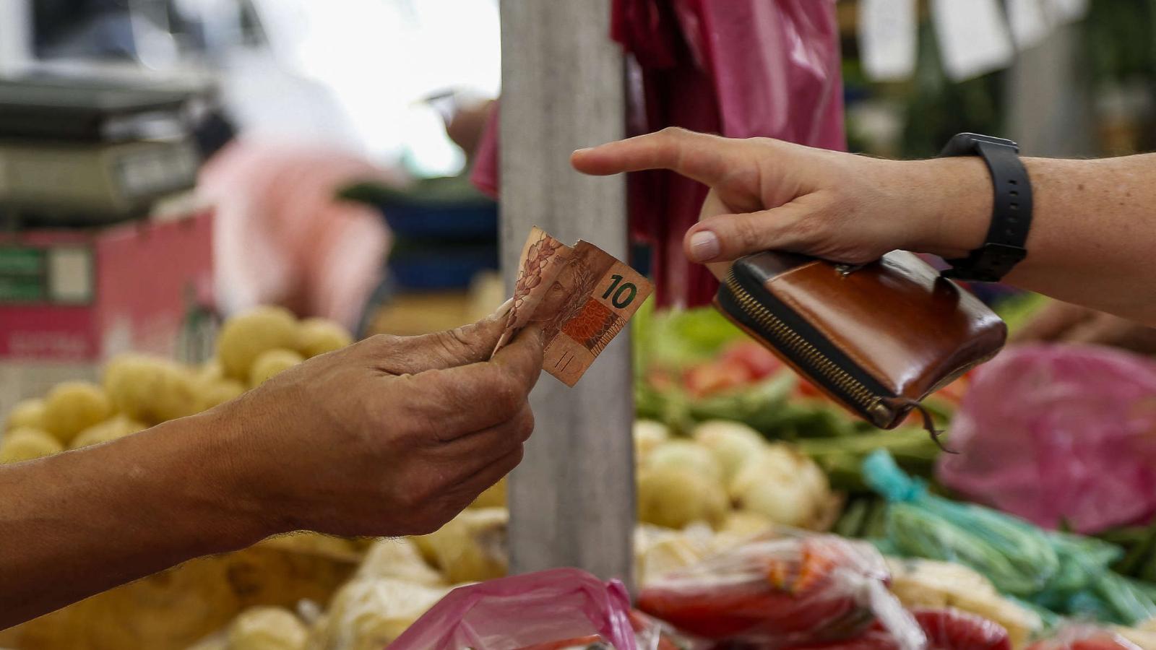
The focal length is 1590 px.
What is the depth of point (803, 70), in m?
1.022
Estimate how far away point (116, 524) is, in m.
0.812
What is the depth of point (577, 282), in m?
0.875
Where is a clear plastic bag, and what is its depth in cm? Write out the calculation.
Pixel: (782, 594)
Edges: (639, 596), (890, 594)
Size in the image = √((890 − 639)² + (596 − 594)²) = 251 px
True size ≈ 16.0 cm
Distance = focal length × true size / size in the image = 1590 × 16.0 / 251 = 101.4 cm
